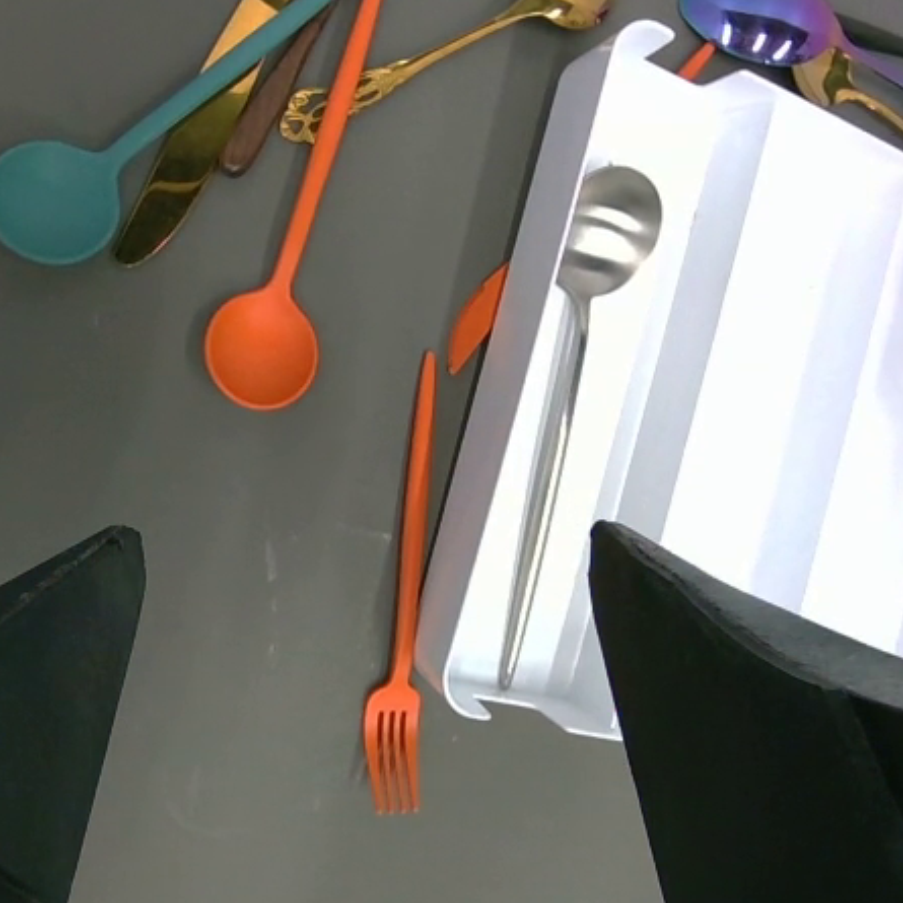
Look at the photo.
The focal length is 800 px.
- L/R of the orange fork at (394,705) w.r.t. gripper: right
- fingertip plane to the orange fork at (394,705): 4.2 cm
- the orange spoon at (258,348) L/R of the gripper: left
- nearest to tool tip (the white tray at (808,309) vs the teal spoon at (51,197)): the teal spoon
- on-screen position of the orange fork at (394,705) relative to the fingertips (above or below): below
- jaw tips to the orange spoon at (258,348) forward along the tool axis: 13.1 cm
